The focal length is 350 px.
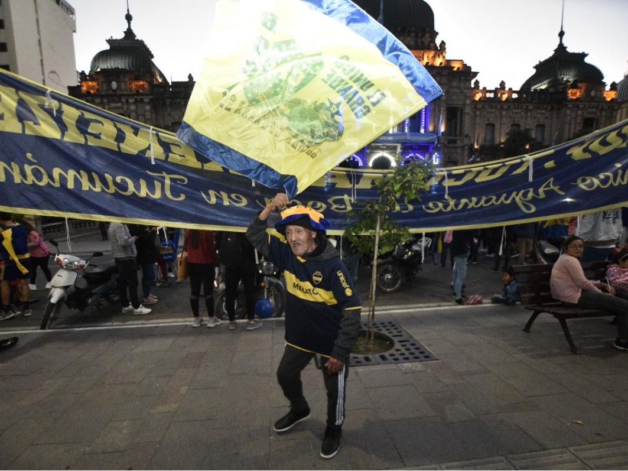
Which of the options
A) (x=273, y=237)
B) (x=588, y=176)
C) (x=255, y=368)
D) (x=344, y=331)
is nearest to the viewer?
(x=344, y=331)

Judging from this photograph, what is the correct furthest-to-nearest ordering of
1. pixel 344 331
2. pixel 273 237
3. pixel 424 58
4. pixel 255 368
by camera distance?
pixel 424 58 → pixel 255 368 → pixel 273 237 → pixel 344 331

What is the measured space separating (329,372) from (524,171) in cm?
428

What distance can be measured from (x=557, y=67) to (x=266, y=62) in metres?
60.6

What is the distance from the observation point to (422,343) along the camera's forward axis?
16.4 ft

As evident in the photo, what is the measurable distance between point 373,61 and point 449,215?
2697 mm

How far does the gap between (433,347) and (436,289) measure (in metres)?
3.52

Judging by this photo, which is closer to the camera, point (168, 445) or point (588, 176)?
point (168, 445)

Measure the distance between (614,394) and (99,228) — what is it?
1007 inches

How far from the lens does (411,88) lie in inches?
131

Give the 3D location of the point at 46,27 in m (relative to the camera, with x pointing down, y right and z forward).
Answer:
(-29.98, -38.61, 48.33)

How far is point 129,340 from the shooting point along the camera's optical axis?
5225 mm

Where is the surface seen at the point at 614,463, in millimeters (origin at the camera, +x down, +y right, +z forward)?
(1762, 2324, 2808)

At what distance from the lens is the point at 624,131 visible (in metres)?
5.04

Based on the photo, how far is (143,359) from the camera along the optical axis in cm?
458

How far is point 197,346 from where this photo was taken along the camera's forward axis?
195 inches

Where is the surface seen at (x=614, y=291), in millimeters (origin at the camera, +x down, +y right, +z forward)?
(787, 4238, 5131)

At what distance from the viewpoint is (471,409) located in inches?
137

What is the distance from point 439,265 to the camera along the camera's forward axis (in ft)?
35.4

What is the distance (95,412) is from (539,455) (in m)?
4.05

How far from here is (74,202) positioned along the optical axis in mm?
3940

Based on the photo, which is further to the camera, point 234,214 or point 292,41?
point 234,214

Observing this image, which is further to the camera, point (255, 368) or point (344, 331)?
point (255, 368)
